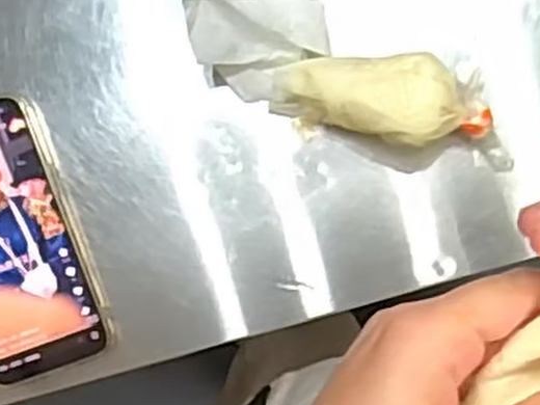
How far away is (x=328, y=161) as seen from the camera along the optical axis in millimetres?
462

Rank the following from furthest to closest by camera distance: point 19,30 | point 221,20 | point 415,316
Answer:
1. point 19,30
2. point 221,20
3. point 415,316

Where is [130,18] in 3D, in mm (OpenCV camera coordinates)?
(-82, -107, 500)

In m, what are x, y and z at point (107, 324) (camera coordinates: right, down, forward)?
(-0.096, 0.072, 0.487)

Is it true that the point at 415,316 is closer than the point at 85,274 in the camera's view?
Yes

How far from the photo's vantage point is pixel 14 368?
484 mm

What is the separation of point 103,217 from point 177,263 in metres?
0.051

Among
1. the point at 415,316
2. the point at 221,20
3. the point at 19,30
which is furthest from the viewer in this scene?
the point at 19,30

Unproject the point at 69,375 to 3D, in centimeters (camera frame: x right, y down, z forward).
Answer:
(-12.0, 10.3, 49.0)

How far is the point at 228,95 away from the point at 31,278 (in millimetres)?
158

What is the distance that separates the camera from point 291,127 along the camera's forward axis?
1.590 feet

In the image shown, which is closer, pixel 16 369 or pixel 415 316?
pixel 415 316

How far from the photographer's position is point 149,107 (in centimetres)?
49.9

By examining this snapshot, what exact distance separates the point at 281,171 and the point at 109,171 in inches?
4.44

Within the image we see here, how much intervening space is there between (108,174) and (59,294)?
0.249 feet

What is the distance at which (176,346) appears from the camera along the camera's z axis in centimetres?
49.0

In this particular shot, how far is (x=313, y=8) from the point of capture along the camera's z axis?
0.471 meters

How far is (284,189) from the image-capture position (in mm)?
430

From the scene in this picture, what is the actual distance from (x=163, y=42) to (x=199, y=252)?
0.126 meters

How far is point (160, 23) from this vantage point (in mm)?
499

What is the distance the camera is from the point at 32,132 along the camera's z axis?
1.601 ft

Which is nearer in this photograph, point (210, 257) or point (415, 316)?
point (415, 316)

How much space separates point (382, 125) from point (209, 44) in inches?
4.12
